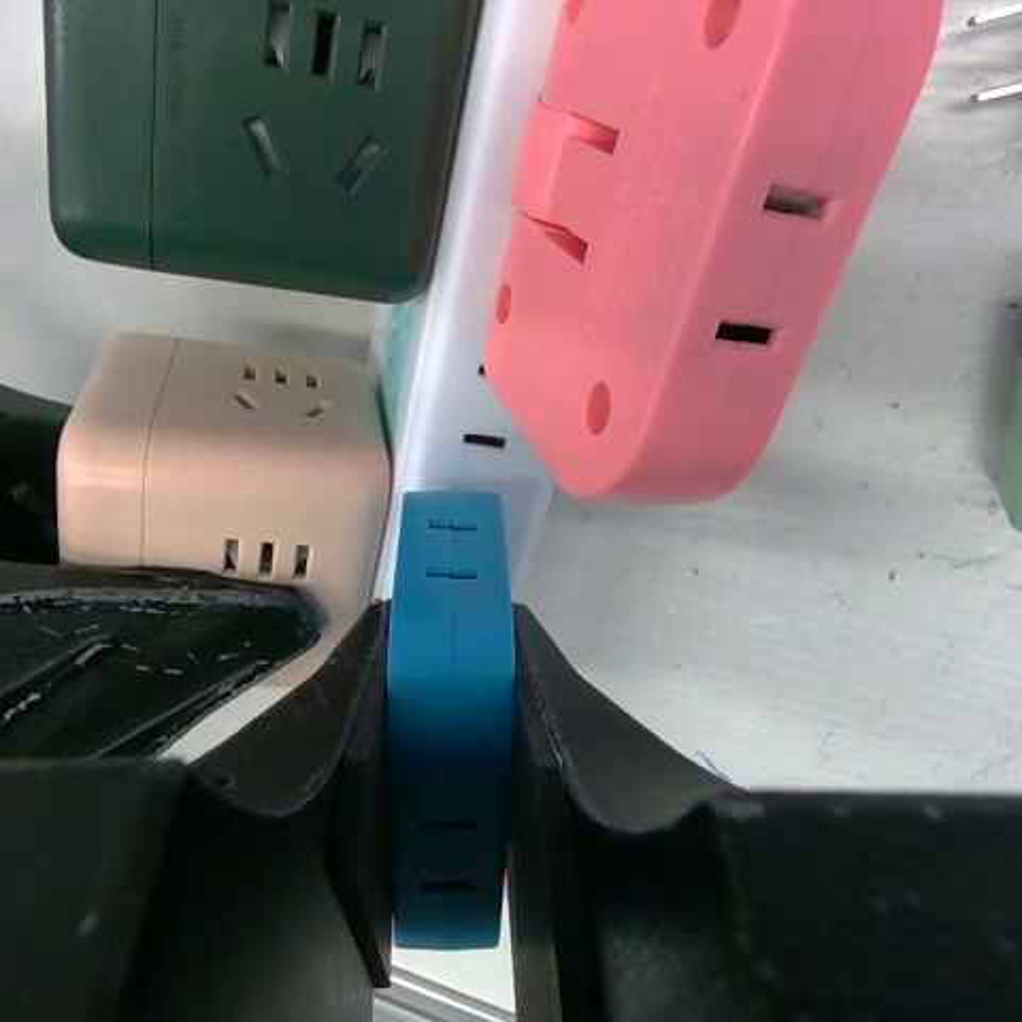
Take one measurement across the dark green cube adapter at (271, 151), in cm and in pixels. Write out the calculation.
True span ≈ 6.1 cm
Opposite edges: (50, 151), (452, 151)
Apparent span = 452 - 50 = 402 px
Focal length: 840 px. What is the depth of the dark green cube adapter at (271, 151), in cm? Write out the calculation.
Distance = focal length · true span / apparent span = 840 · 6.1 / 402 = 12.7 cm
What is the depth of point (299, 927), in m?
0.063
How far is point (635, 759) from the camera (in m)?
0.080
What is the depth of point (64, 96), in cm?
12.2
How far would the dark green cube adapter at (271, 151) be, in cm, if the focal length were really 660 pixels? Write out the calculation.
Distance = focal length · true span / apparent span = 660 · 6.1 / 402 = 10.0 cm
